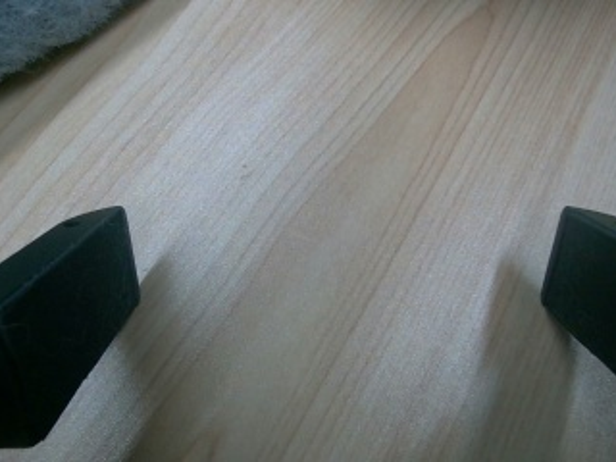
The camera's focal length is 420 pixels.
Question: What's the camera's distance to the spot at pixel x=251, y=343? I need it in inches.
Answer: 3.7 inches

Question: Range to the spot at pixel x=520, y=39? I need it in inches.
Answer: 5.0 inches

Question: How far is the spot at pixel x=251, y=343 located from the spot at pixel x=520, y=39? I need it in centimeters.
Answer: 11.9 centimeters

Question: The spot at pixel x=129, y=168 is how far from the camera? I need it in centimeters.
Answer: 11.0 centimeters

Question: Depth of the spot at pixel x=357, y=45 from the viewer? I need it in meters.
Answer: 0.126 meters

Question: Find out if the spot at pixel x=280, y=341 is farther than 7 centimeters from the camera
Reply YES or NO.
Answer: YES

